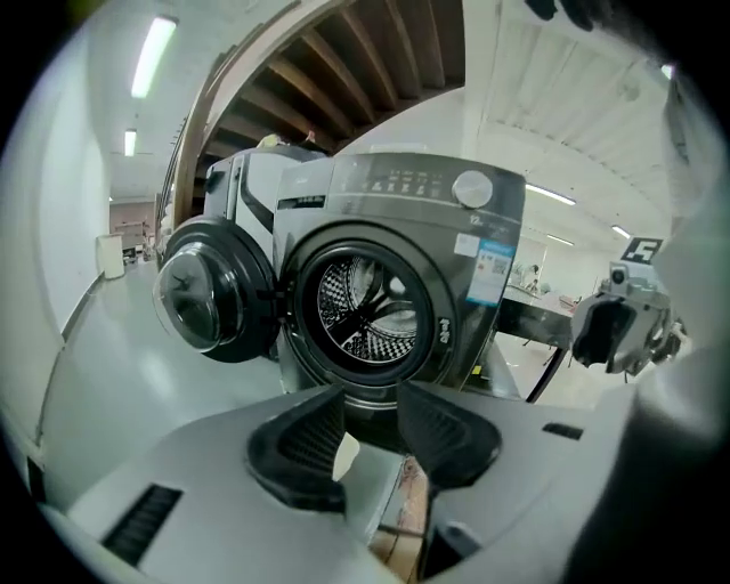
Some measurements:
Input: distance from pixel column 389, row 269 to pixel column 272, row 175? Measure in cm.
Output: 67.9cm
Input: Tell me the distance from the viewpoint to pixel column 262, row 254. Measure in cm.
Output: 42.0cm
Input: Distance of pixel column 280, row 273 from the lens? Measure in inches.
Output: 18.2in
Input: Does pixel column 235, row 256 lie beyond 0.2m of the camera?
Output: yes
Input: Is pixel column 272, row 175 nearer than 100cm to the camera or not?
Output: yes
